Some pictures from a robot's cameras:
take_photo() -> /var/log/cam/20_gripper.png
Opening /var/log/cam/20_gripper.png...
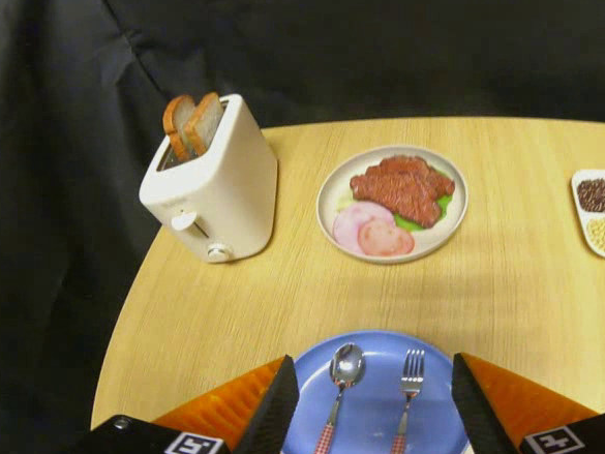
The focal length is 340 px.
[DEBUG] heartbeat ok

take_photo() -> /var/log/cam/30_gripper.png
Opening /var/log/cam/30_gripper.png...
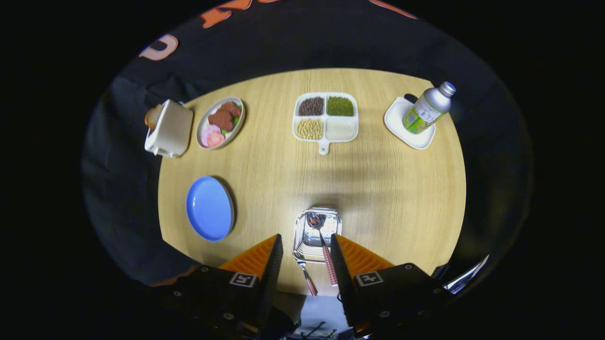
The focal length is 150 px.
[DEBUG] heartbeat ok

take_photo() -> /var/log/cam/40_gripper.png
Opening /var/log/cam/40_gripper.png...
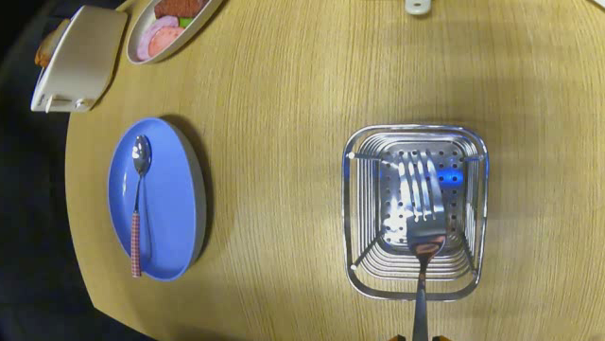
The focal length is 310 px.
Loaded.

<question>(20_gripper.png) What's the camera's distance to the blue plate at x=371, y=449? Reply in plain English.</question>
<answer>Its depth is about 25.6cm.</answer>
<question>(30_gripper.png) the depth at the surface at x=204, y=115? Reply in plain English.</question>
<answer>That's 42.7cm.</answer>
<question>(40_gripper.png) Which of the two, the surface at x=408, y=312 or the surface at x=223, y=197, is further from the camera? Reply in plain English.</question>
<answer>Farther: the surface at x=223, y=197</answer>
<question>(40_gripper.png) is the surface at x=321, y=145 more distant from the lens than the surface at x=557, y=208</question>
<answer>Yep</answer>
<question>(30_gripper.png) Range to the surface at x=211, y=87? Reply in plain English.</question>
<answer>About 59.3cm from the camera.</answer>
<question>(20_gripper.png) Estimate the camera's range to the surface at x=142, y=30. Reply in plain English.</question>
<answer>Around 62.0cm.</answer>
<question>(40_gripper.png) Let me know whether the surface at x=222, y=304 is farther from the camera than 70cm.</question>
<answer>Nope</answer>
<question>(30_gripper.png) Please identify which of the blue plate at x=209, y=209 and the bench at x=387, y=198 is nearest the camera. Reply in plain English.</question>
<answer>The bench is in front.</answer>
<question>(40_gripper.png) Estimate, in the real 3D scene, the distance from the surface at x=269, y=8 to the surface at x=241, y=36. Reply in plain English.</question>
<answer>It's about 4.7cm.</answer>
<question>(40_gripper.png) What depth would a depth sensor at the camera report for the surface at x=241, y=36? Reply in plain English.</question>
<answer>Depth: 32.4cm.</answer>
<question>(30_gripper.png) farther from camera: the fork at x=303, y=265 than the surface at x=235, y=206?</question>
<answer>Nope</answer>
